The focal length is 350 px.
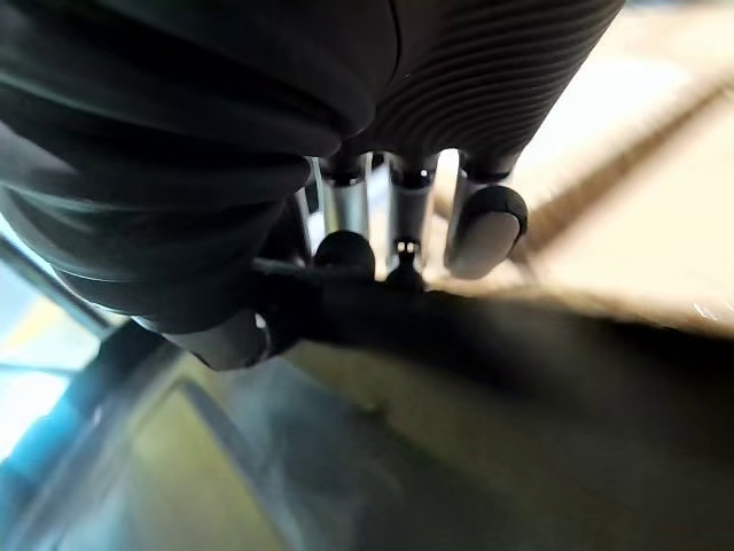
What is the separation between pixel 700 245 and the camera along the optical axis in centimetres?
11.3

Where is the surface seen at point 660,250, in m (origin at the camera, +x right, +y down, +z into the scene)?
(0.104, -0.014, 0.119)

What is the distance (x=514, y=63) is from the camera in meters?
0.058

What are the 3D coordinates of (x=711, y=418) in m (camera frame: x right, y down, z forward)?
(0.081, 0.029, 0.078)

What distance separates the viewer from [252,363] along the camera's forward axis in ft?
0.318

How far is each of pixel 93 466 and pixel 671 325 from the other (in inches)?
9.59

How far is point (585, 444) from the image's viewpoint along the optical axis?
0.087 m

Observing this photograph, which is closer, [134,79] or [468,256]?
[134,79]

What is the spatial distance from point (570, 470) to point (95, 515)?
189mm

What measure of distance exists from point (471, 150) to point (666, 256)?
3.49 inches

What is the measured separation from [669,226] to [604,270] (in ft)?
0.090

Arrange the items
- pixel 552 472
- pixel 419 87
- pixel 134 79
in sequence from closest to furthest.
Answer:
pixel 134 79 → pixel 419 87 → pixel 552 472

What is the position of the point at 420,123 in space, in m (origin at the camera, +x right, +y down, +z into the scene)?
(0.013, -0.034, 0.072)

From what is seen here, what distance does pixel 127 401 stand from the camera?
204 millimetres

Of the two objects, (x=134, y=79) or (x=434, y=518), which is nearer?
(x=134, y=79)

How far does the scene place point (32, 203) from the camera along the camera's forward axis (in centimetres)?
4.9

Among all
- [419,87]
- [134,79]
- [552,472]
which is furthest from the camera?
[552,472]

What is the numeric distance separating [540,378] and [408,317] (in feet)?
0.134

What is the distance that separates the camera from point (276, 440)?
130mm

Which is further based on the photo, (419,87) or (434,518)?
(434,518)

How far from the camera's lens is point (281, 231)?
0.089 metres

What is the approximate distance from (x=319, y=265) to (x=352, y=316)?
0.058ft

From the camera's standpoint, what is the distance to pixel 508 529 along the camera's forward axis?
0.085 meters
